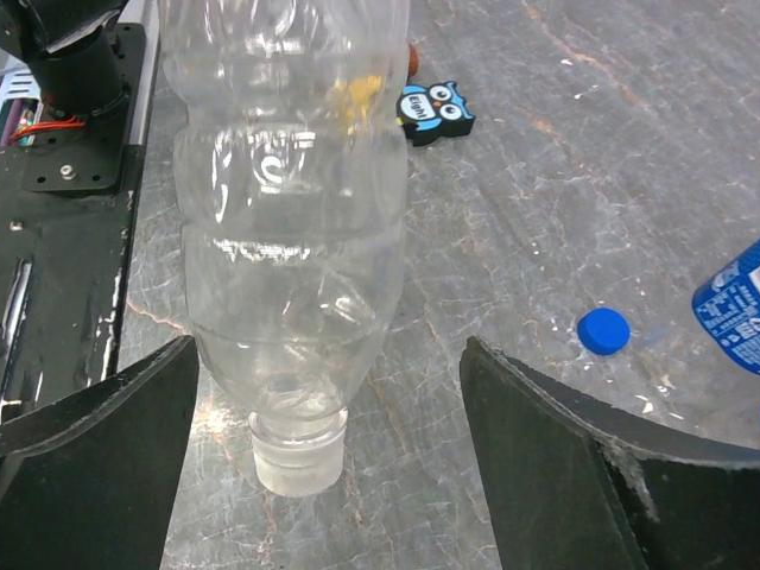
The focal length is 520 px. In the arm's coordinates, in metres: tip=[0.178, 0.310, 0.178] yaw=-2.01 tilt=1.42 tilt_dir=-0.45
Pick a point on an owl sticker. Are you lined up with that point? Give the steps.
Owl sticker: pixel (431, 109)
Spot straight below the gripper: (315, 464)
Gap right in the image ≈ 0.090 m
Gap up in the image ≈ 0.273 m
Image right, in the arm's axes = (cos(yaw), sin(yaw)) = (cos(-2.01), sin(-2.01)) = (-0.425, -0.905)
Image up, in the arm's axes = (-sin(yaw), cos(yaw)) = (0.905, -0.425)
Move = gap right × image right + gap up × image up = 0.090 × (-0.425, -0.905) + 0.273 × (0.905, -0.425) = (0.209, -0.197) m
Goal = tip + move = (0.178, 0.310) + (0.209, -0.197) = (0.387, 0.113) m
Length of the move = √(0.209² + (-0.197)²) = 0.287 m
Lined up (within 0.02 m)? 0.287 ≥ 0.02, so no
